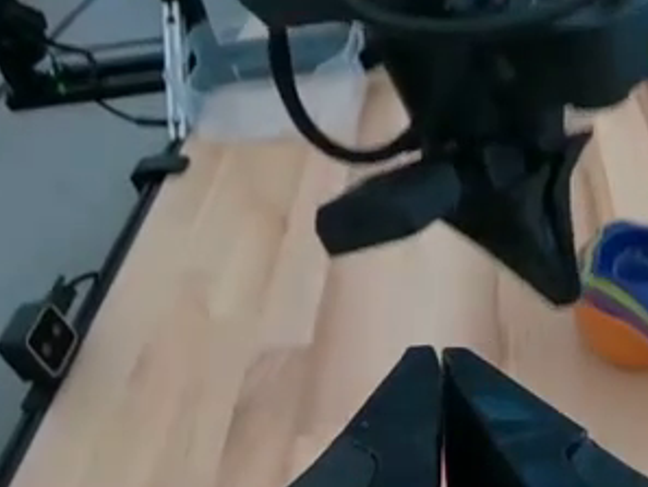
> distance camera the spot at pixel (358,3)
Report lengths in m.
0.22 metres
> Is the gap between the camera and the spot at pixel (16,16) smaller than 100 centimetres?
Yes
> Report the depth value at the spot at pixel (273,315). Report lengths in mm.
557 millimetres
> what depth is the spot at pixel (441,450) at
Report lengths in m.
0.07 metres
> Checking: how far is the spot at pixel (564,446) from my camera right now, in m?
0.07 metres
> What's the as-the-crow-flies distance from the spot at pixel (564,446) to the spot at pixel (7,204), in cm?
266 centimetres
